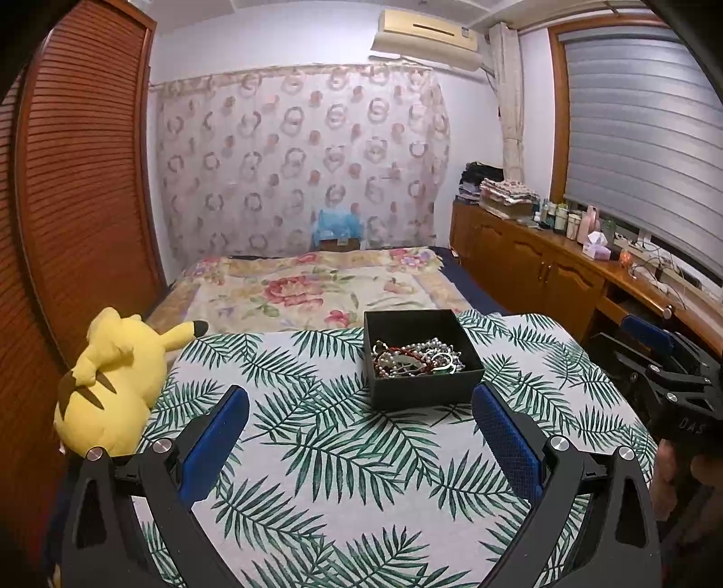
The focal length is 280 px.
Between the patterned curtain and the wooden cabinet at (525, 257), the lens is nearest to the wooden cabinet.
